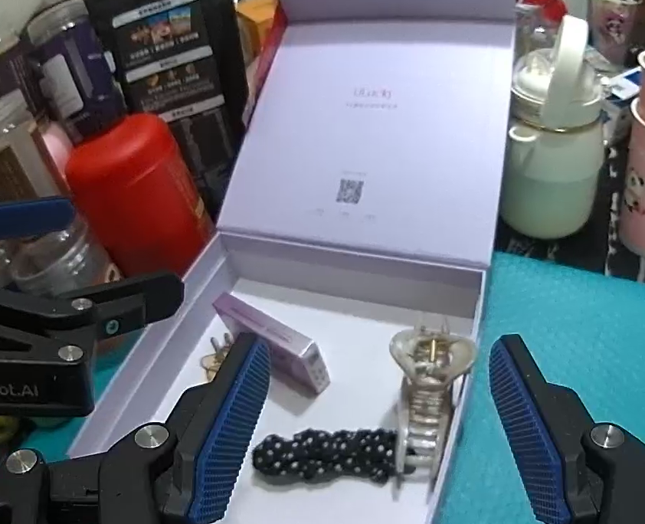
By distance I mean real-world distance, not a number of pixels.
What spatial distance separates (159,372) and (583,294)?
1.101 ft

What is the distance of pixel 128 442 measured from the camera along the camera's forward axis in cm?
8.0

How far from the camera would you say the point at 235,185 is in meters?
0.397

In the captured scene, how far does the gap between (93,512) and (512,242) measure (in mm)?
404

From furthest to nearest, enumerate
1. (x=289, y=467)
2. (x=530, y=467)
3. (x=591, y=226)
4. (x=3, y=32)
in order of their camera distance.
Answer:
1. (x=591, y=226)
2. (x=3, y=32)
3. (x=289, y=467)
4. (x=530, y=467)

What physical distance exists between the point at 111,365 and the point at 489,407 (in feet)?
1.012

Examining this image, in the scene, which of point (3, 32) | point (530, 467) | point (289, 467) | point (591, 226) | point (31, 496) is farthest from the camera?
point (591, 226)

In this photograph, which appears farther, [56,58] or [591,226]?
[591,226]

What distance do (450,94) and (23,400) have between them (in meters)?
0.347

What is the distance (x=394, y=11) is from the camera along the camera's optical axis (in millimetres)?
382

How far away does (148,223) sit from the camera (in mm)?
367

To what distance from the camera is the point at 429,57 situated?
363mm

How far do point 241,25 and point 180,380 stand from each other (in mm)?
438

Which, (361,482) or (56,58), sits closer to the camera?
(361,482)

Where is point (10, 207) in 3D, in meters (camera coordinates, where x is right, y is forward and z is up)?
(-0.155, 0.195, 0.022)

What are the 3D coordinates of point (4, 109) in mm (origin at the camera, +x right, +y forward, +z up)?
(-230, 268, 99)

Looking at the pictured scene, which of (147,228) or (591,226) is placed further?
(591,226)

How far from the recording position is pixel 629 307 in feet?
1.029

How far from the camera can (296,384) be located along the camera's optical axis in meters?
0.338

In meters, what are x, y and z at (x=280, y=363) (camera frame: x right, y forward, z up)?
(-0.030, 0.331, -0.072)

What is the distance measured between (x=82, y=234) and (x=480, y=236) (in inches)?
11.81

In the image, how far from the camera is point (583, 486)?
0.066 metres

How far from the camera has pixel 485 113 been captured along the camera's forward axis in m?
0.332
